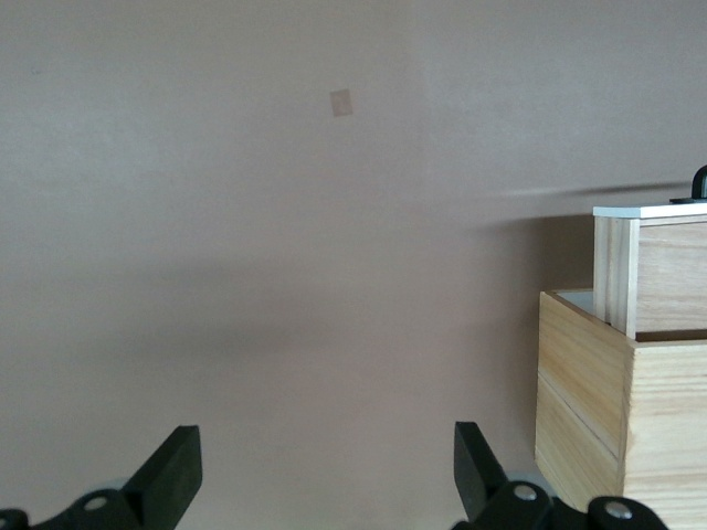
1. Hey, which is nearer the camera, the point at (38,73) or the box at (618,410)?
the box at (618,410)
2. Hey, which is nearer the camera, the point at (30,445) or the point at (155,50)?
the point at (155,50)
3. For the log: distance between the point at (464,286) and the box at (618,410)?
8.9 in
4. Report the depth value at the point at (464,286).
22.1 in
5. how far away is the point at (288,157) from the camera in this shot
21.0 in
